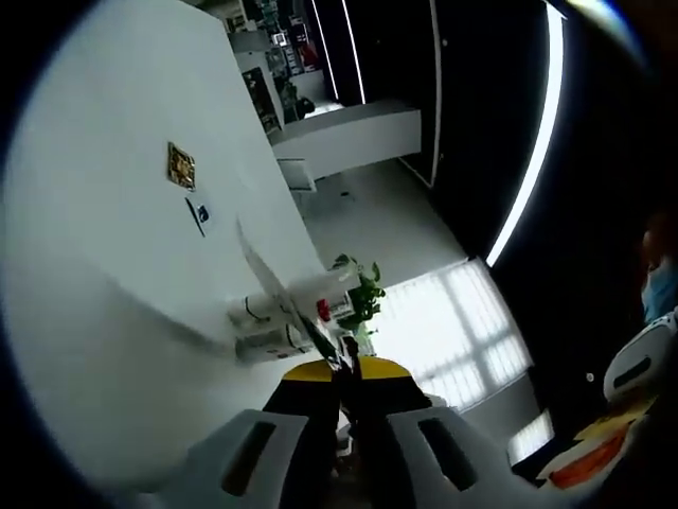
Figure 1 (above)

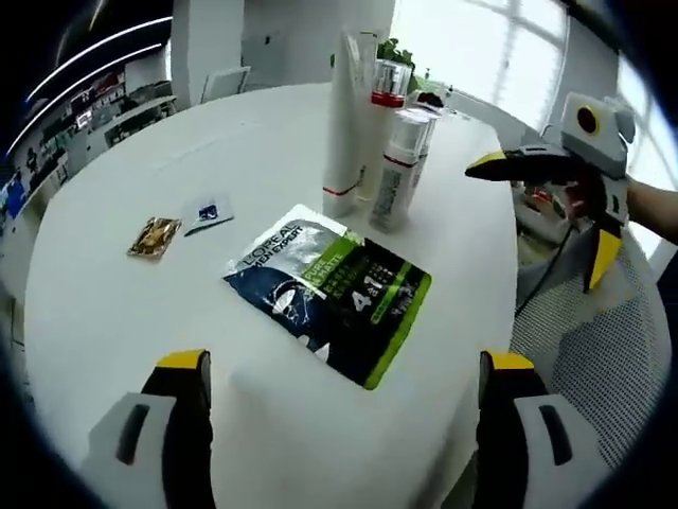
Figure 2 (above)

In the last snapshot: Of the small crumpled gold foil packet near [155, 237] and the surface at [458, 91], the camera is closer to the small crumpled gold foil packet near [155, 237].
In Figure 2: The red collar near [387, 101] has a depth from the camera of 7.0 inches.
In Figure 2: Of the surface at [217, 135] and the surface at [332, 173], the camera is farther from the surface at [217, 135].
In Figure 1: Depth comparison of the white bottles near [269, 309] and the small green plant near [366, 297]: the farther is the small green plant.
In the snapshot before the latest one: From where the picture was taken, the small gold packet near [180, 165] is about 9.2 inches away.
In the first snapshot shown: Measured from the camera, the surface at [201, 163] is 11.9 inches away.
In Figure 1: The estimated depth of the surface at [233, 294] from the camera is 12.2 inches.
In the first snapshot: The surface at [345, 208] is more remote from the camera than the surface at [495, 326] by 50.3 inches.
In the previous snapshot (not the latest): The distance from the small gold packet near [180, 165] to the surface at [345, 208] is 130.3 inches.
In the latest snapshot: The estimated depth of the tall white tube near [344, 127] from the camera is 6.5 inches.
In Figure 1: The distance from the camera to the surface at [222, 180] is 14.9 inches.
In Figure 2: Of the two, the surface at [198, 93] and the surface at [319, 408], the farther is the surface at [198, 93].
